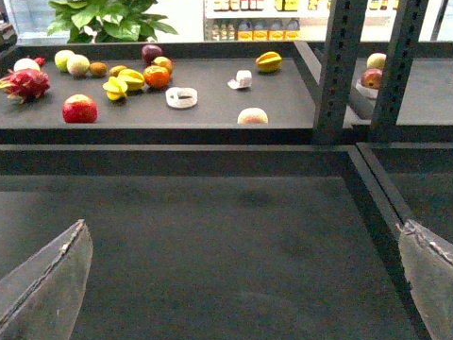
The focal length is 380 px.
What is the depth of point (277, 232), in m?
0.732
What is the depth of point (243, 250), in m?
0.695
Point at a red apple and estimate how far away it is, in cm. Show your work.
Pixel: (79, 110)
Endpoints: (62, 109), (96, 109)
Size in the image = 96 - 62 = 34 px
True size ≈ 9.8 cm
Distance = focal length · true size / size in the image = 380 · 9.8 / 34 = 109.5 cm
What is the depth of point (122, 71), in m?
1.400
